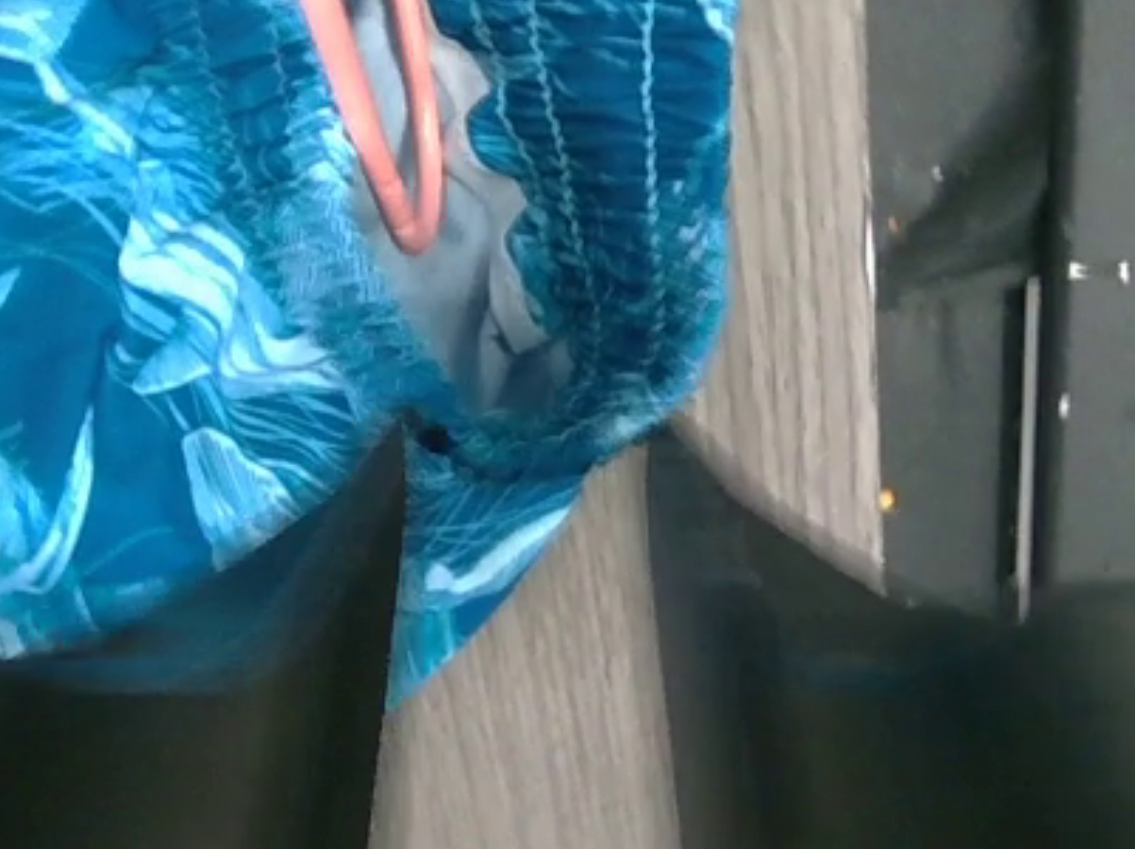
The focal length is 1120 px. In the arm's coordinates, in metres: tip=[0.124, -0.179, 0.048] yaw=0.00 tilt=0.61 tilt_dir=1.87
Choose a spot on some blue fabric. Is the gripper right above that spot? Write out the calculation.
Blue fabric: at (35, 324)
Going straight down, the gripper lands at: (547, 413)
Offset right in the image ≈ -0.088 m
Offset up in the image ≈ 0.003 m
Image right, in the arm's axes = (cos(yaw), sin(yaw)) = (cos(0.00), sin(0.00)) = (1.000, 0.000)
Image up, in the arm's axes = (-sin(yaw), cos(yaw)) = (0.000, 1.000)
Move = offset right × image right + offset up × image up = -0.088 × (1.000, 0.000) + 0.003 × (0.000, 1.000) = (-0.088, 0.003) m
Goal = tip + move = (0.124, -0.179) + (-0.088, 0.003) = (0.036, -0.176) m
Distance to move = √((-0.088)² + 0.003²) = 0.088 m
Lined up (within 0.02 m)? 0.088 ≥ 0.02, so no
